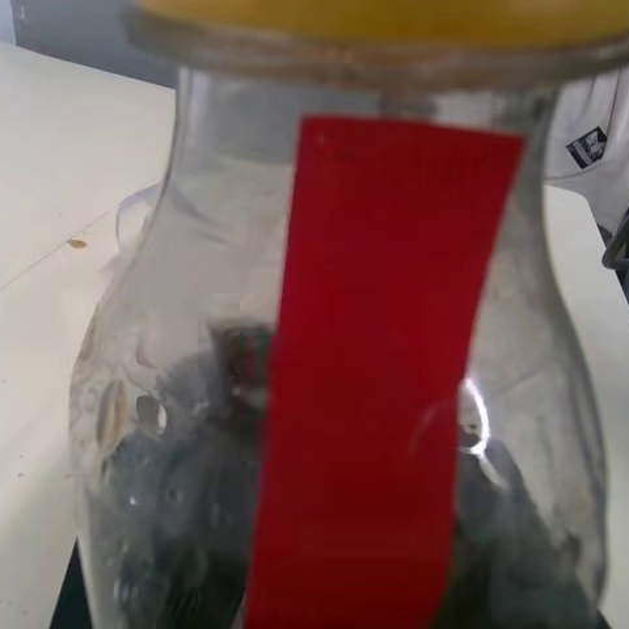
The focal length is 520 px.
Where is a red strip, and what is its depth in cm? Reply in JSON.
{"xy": [399, 203], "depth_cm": 6.9}
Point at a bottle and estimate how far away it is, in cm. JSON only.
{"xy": [334, 419], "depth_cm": 6.9}
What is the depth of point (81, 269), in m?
0.33
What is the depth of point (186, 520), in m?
0.07
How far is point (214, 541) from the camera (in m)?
0.07
